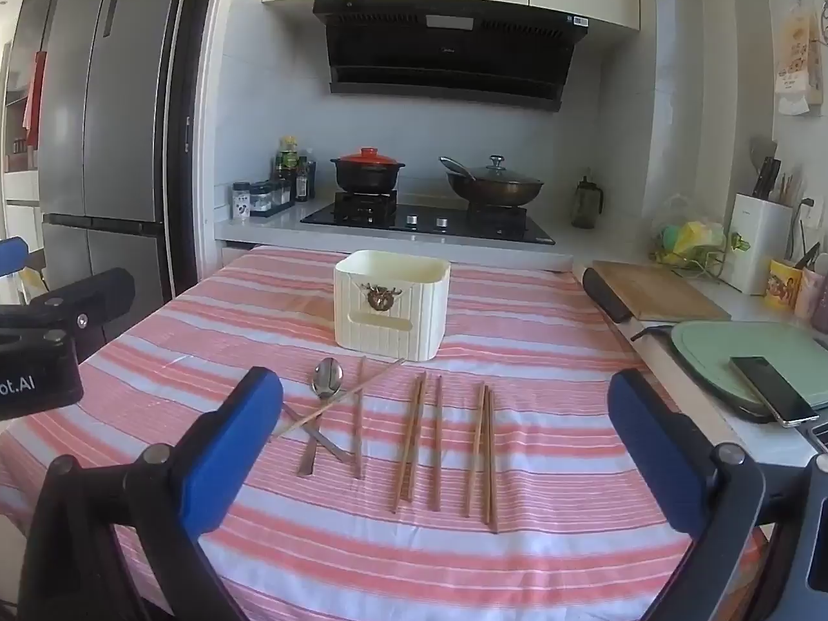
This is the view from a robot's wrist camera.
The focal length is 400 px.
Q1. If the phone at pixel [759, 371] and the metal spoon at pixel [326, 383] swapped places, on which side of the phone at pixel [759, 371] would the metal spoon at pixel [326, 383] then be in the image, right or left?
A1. right

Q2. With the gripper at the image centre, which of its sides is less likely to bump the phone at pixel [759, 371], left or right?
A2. left

